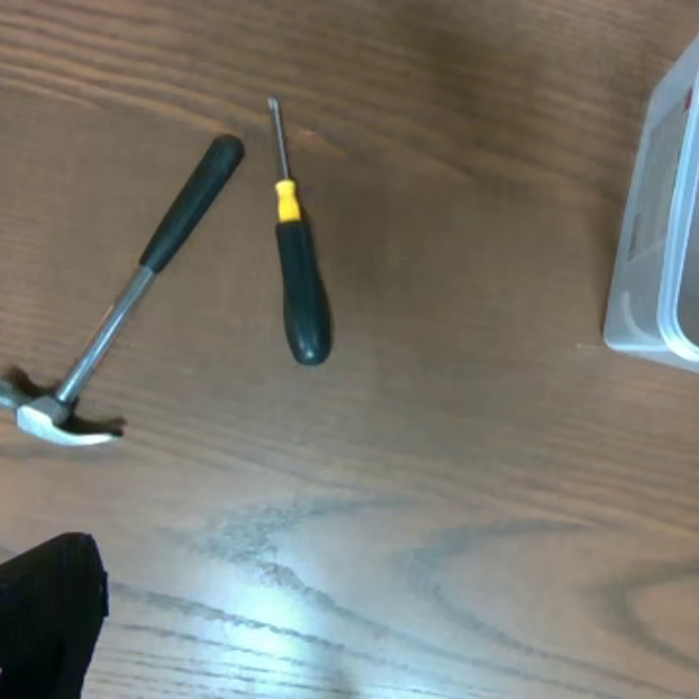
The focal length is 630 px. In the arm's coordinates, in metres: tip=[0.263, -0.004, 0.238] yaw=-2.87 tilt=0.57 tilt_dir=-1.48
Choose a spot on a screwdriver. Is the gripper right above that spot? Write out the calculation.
Screwdriver: at (307, 313)
Going straight down, the gripper lands at: (359, 457)
Error right in the image: about -0.029 m
Error up in the image: about 0.075 m
Image right, in the arm's axes = (cos(yaw), sin(yaw)) = (cos(-2.87), sin(-2.87)) = (-0.963, -0.268)
Image up, in the arm's axes = (-sin(yaw), cos(yaw)) = (0.268, -0.963)
Move = error right * image right + error up * image up = -0.029 * (-0.963, -0.268) + 0.075 * (0.268, -0.963) = (0.048, -0.064) m
Goal = tip + move = (0.263, -0.004) + (0.048, -0.064) = (0.311, -0.068) m
Distance to move = sqrt(0.048^2 + (-0.064)^2) = 0.080 m
Lined up (within 0.02 m)? 0.080 >= 0.02, so no
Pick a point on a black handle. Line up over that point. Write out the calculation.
Black handle: at (218, 166)
Going straight down, the gripper lands at: (359, 457)
Error right in the image: about -0.078 m
Error up in the image: about 0.156 m
Image right, in the arm's axes = (cos(yaw), sin(yaw)) = (cos(-2.87), sin(-2.87)) = (-0.963, -0.268)
Image up, in the arm's axes = (-sin(yaw), cos(yaw)) = (0.268, -0.963)
Move = error right * image right + error up * image up = -0.078 * (-0.963, -0.268) + 0.156 * (0.268, -0.963) = (0.117, -0.129) m
Goal = tip + move = (0.263, -0.004) + (0.117, -0.129) = (0.380, -0.133) m
Distance to move = sqrt(0.117^2 + (-0.129)^2) = 0.174 m
Already lined up (within 0.02 m)? 0.174 >= 0.02, so no
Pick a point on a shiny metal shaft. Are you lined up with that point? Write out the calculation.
Shiny metal shaft: at (70, 387)
Going straight down, the gripper lands at: (359, 457)
Error right in the image: about -0.150 m
Error up in the image: about 0.036 m
Image right, in the arm's axes = (cos(yaw), sin(yaw)) = (cos(-2.87), sin(-2.87)) = (-0.963, -0.268)
Image up, in the arm's axes = (-sin(yaw), cos(yaw)) = (0.268, -0.963)
Move = error right * image right + error up * image up = -0.150 * (-0.963, -0.268) + 0.036 * (0.268, -0.963) = (0.154, 0.006) m
Goal = tip + move = (0.263, -0.004) + (0.154, 0.006) = (0.417, 0.002) m
Distance to move = sqrt(0.154^2 + 0.006^2) = 0.154 m
Lined up (within 0.02 m)? 0.154 >= 0.02, so no
